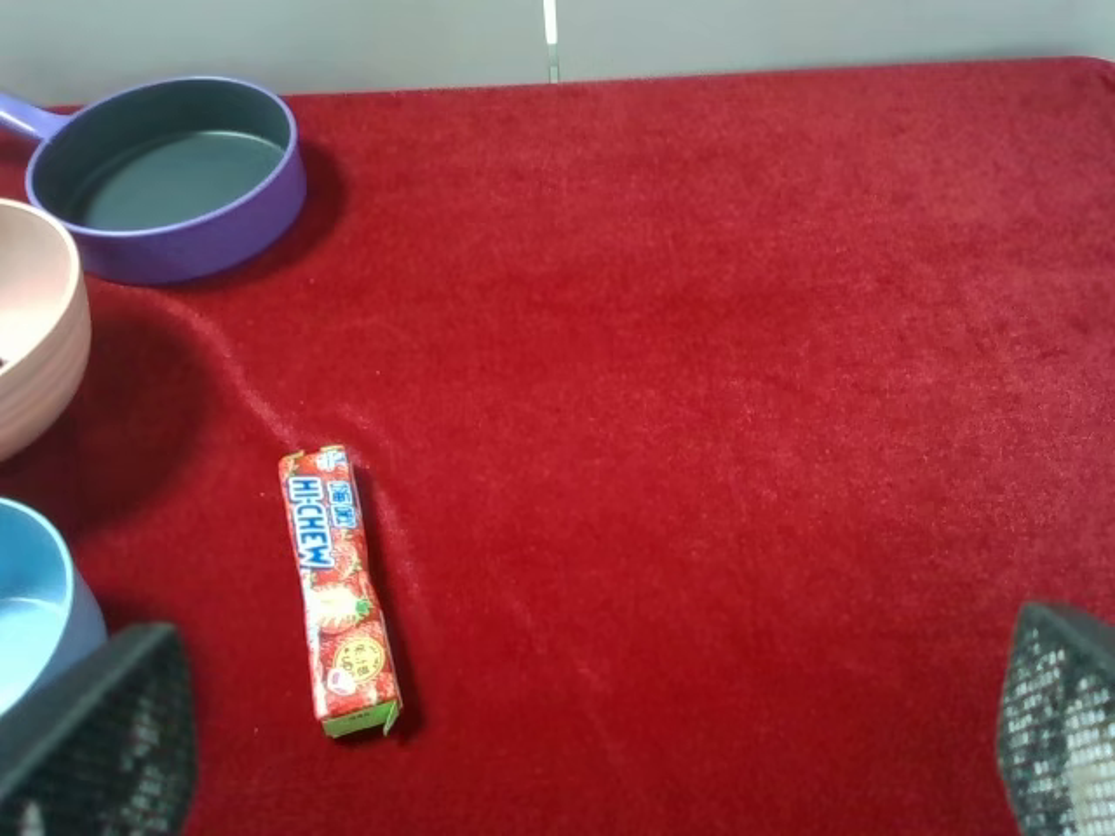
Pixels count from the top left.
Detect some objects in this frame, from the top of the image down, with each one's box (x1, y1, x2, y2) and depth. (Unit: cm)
1. purple pan: [0, 77, 307, 286], 62.2 cm
2. pink bowl: [0, 199, 91, 462], 52.1 cm
3. red candy pack: [279, 446, 402, 737], 39.3 cm
4. blue bowl: [0, 498, 106, 716], 43.1 cm

